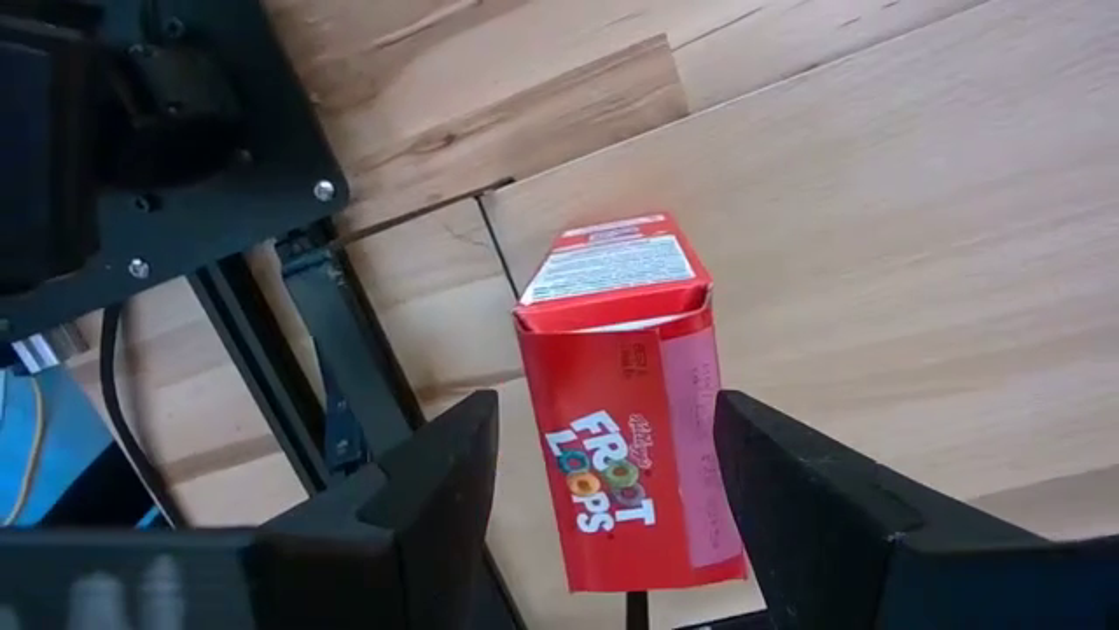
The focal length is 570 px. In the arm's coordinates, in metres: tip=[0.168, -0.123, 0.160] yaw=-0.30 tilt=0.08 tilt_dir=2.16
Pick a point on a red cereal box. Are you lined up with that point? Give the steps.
Red cereal box: pixel (625, 420)
Going straight down, the gripper lands at: (615, 411)
Offset right in the picture ≈ 0.002 m
Offset up in the picture ≈ -0.003 m
Picture right, in the arm's axes = (cos(yaw), sin(yaw)) = (cos(-0.30), sin(-0.30)) = (0.955, -0.296)
Picture up, in the arm's axes = (-sin(yaw), cos(yaw)) = (0.296, 0.955)
Move = offset right · picture right + offset up · picture up = 0.002 · (0.955, -0.296) + (-0.003) · (0.296, 0.955) = (0.001, -0.003) m
Goal = tip + move = (0.168, -0.123) + (0.001, -0.003) = (0.169, -0.126) m
Length of the move = √(0.001² + (-0.003)²) = 0.003 m
Lined up (within 0.02 m)? 0.003 < 0.02, so yes
